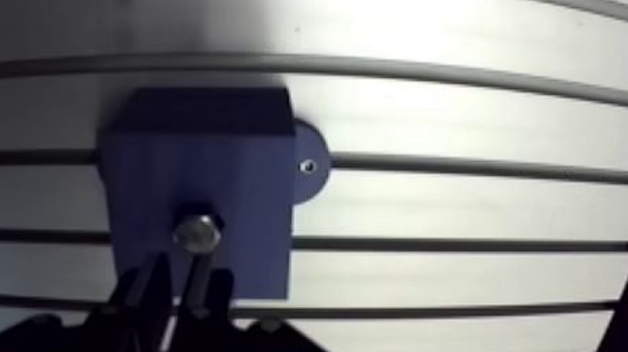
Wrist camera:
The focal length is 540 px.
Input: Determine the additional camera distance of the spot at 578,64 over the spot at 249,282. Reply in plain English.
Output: by 4 centimeters
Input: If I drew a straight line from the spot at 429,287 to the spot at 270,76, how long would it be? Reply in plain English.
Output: ~16 centimeters
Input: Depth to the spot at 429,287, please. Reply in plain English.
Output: Approximately 32 centimeters.
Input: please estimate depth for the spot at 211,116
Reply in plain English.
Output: Approximately 21 centimeters.
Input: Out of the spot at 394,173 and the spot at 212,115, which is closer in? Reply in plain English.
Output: The spot at 212,115 is nearer the lens.
